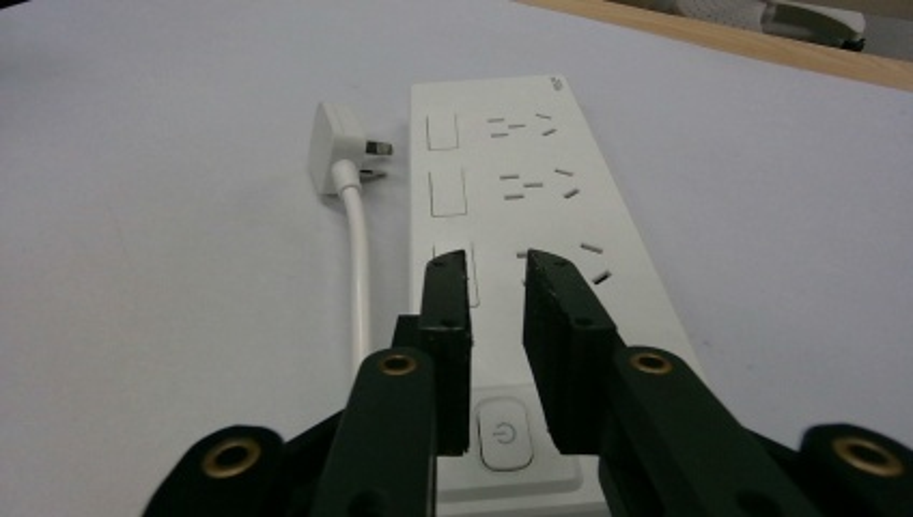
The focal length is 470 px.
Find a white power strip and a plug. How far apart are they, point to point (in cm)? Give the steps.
White power strip: pixel (515, 190), depth ≈ 18.8 cm
Plug: pixel (341, 145), depth ≈ 20.4 cm
Offset across the image ≈ 7.7 cm
Depth offset = 20.4 - 18.8 = 1.6 cm
Total distance = sqrt(offset across the image^2 + depth offset^2) = sqrt(7.7^2 + 1.6^2) = 7.9 cm
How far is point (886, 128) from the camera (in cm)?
24.8
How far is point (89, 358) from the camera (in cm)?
17.1
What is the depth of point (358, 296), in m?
0.16
